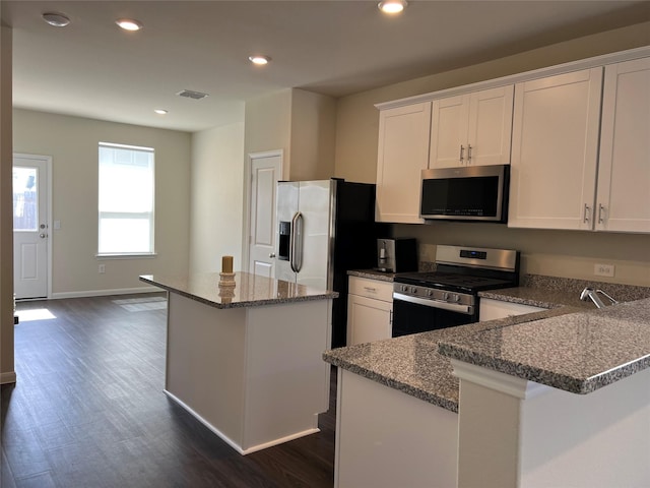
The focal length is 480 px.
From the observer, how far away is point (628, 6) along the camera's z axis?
2811 millimetres

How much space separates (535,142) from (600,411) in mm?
2386

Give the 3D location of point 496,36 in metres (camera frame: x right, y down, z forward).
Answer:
(1.18, -1.43, 3.32)

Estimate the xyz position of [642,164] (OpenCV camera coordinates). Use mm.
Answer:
(1808, -454, 2750)

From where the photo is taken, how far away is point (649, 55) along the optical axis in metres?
2.72

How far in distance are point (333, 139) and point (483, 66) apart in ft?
6.01

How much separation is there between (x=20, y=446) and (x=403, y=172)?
3255 millimetres

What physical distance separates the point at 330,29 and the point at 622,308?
2.56 metres

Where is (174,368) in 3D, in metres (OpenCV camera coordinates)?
(-1.06, 0.87, 3.39)

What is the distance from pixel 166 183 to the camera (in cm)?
795

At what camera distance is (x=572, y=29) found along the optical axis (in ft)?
10.4

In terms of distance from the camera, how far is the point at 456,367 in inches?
40.8

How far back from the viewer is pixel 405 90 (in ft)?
14.8

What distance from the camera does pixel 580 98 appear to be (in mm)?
2992

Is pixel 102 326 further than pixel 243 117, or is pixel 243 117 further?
pixel 243 117

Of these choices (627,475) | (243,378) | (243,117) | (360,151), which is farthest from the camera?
(243,117)

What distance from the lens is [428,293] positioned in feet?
11.5

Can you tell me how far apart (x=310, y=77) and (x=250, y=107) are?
1.24 meters

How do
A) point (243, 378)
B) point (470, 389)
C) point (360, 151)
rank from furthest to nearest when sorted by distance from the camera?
point (360, 151) > point (243, 378) > point (470, 389)

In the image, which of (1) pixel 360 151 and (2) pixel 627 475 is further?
(1) pixel 360 151

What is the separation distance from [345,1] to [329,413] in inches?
102

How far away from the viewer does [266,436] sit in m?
2.76

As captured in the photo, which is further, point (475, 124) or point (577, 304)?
point (475, 124)
